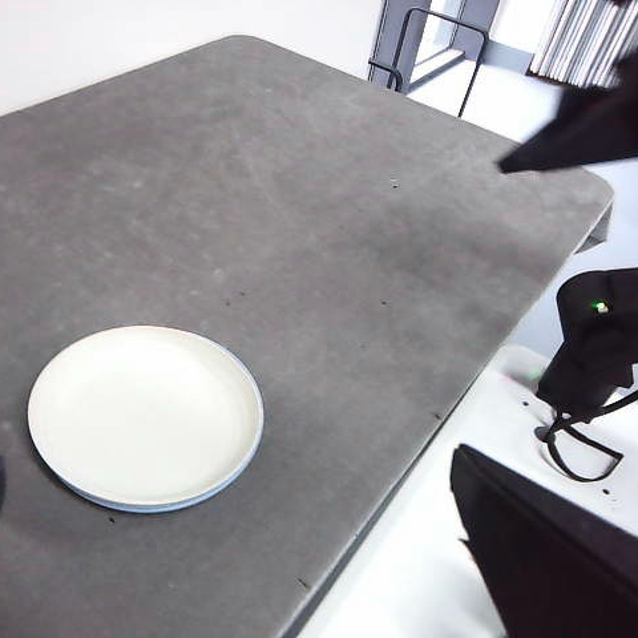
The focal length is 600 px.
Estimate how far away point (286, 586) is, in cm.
46.1
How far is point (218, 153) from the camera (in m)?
0.91
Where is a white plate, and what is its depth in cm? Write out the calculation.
Location: (145, 412)
Edges: (28, 418), (262, 418)
Size in the image = 262 - 28 = 234 px
True size ~ 20.8 cm
Distance = focal length * true size / size in the image = 600 * 20.8 / 234 = 53.3 cm
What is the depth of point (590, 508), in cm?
52.8
